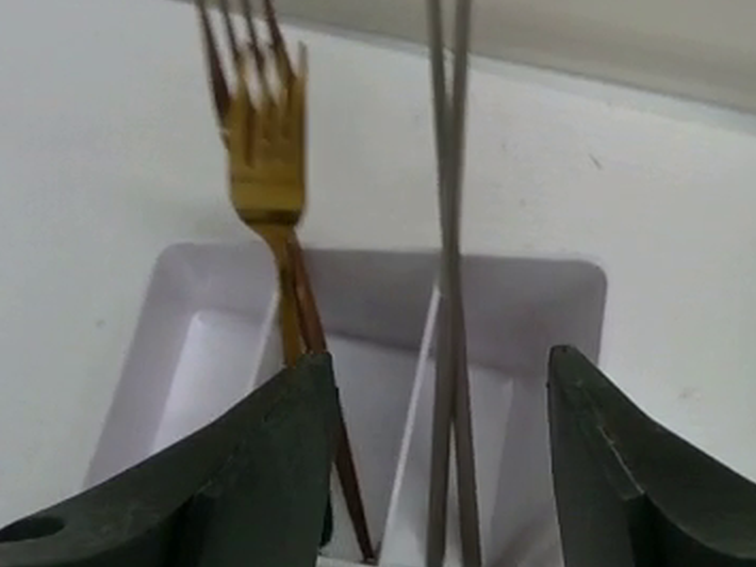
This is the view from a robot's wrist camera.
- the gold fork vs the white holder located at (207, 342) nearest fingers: The gold fork.
